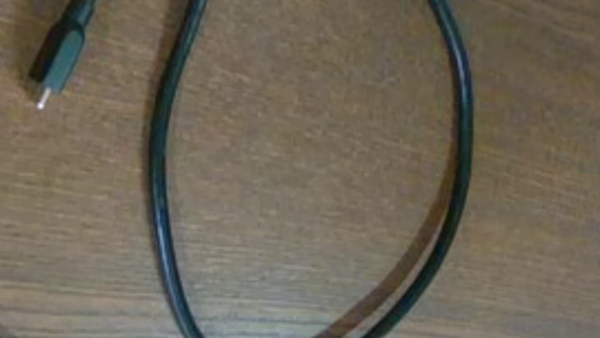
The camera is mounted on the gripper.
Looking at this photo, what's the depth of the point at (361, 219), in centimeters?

27.4 cm

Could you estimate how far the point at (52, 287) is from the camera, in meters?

0.230 m

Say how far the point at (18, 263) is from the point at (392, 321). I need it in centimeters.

14.2 cm

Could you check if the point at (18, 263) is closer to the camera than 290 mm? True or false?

True

